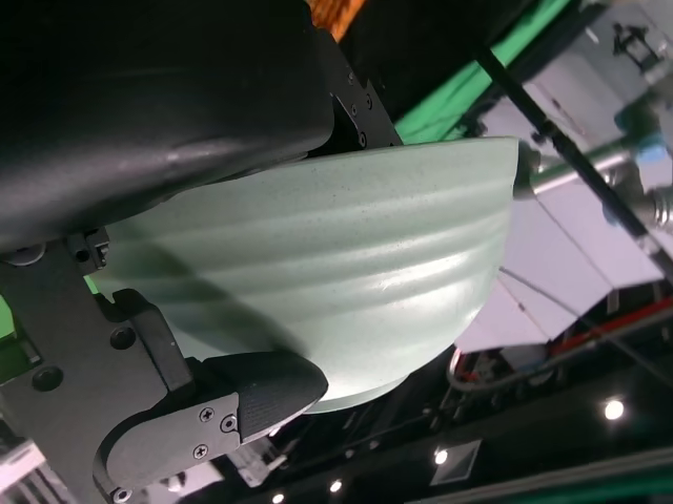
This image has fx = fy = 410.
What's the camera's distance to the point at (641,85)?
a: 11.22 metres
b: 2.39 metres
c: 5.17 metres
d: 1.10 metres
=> d
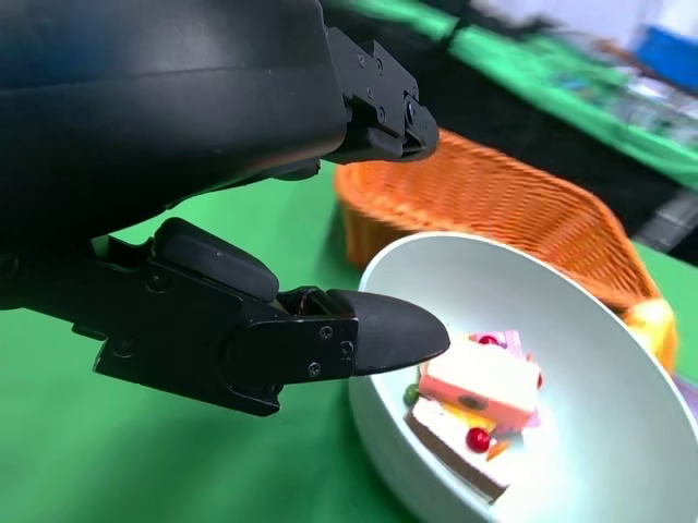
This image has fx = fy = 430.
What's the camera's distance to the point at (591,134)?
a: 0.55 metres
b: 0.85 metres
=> b
